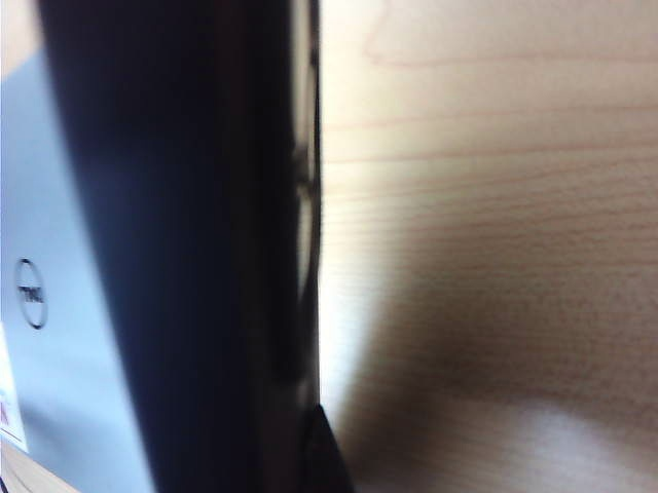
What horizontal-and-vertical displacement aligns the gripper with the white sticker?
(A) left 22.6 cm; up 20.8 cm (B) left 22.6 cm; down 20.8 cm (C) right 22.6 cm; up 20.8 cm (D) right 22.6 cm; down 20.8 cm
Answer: (B) left 22.6 cm; down 20.8 cm
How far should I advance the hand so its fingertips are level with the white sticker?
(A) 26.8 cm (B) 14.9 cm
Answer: (B) 14.9 cm
